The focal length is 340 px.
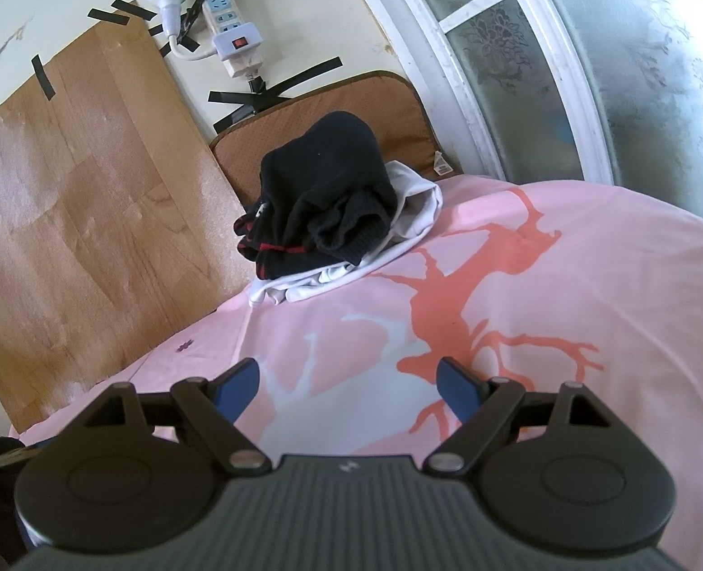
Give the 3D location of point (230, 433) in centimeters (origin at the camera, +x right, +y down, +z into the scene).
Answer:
(-2.6, 3.2, 6.4)

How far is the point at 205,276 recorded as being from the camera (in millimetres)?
427

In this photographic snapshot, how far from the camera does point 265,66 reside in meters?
0.359

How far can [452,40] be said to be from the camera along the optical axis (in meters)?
0.369

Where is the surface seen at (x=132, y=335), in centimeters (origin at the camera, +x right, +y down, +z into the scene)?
(-34.9, 7.8, 44.6)

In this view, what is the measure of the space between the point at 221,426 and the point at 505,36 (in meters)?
0.514

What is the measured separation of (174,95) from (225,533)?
1.539 ft

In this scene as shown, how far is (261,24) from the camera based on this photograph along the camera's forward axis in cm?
33.9

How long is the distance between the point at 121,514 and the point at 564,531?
0.229 feet

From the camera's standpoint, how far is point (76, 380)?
1.511 feet

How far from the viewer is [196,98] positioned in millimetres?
351

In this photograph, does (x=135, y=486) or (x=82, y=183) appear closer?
(x=135, y=486)

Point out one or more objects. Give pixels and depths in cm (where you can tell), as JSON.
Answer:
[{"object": "power strip", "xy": [228, 42], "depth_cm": 32.8}, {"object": "brown cushion", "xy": [335, 101], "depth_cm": 37.3}, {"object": "black garment", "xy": [322, 205]}]

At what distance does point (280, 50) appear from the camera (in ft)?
1.158

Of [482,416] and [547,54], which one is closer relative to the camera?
[482,416]

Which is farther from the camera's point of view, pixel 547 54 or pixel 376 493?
pixel 547 54

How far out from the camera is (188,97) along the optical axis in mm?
348

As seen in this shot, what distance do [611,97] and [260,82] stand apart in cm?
45.4
